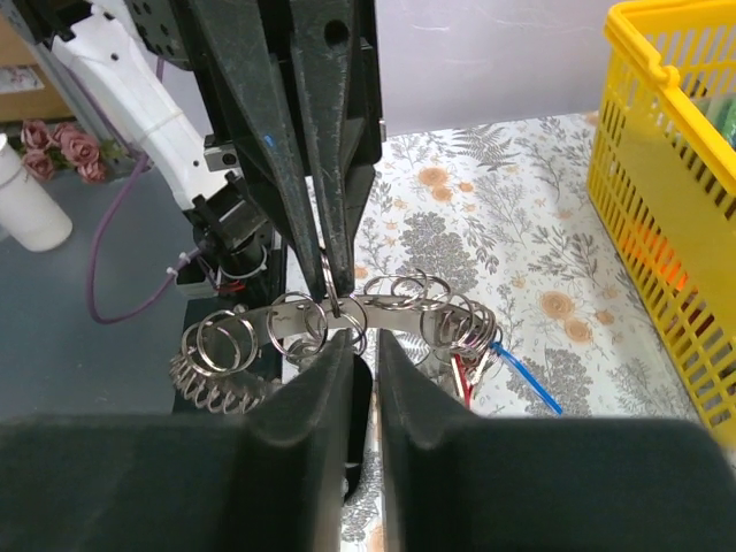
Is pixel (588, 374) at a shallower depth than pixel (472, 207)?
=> Yes
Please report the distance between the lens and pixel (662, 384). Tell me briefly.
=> Around 47.5 cm.
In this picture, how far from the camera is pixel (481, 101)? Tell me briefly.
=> 80.9 cm.
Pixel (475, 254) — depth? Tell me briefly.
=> Around 60.5 cm.
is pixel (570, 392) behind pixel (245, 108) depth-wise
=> Yes
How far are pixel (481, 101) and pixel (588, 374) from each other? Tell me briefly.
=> Straight line: 53.2 cm.
